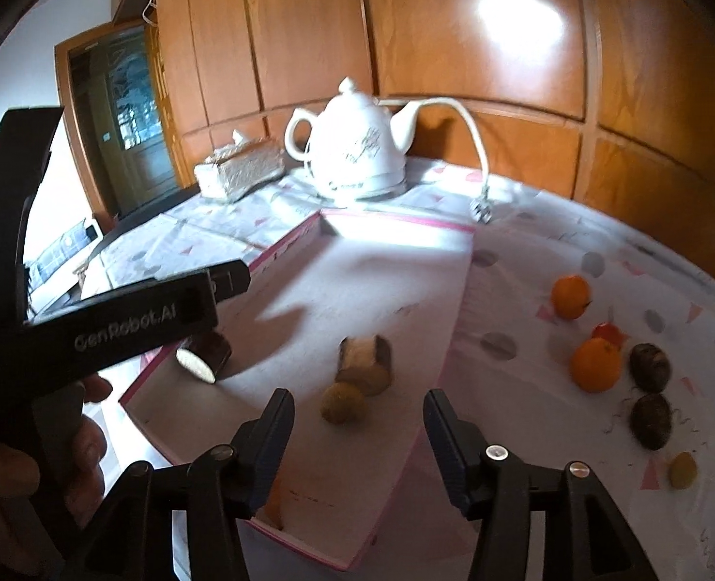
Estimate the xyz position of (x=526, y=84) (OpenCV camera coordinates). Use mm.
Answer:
(252, -317, 315)

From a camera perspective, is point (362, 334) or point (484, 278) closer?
point (362, 334)

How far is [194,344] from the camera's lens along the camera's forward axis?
0.599 ft

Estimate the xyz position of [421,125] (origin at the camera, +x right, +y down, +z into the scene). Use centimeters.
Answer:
(11.4, -30.2, 47.3)

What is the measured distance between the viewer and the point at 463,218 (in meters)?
0.373

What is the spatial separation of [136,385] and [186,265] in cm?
23.9

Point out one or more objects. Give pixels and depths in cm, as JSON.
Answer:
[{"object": "pale cut chunk", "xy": [365, 372], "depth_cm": 16.4}, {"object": "small red fruit", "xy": [607, 333], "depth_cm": 17.7}]

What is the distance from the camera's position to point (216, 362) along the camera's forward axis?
0.189 metres

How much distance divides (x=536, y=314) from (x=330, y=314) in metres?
0.178

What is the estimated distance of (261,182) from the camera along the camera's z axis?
0.594 m

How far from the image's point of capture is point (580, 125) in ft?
0.987

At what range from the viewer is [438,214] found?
38.5cm

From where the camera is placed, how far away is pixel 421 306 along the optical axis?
0.241 metres

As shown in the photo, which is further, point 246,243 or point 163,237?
point 163,237

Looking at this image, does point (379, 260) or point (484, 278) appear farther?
point (379, 260)

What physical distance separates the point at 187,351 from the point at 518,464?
0.651 ft

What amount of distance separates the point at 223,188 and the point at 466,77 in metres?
0.489

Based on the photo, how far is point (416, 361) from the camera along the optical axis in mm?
197
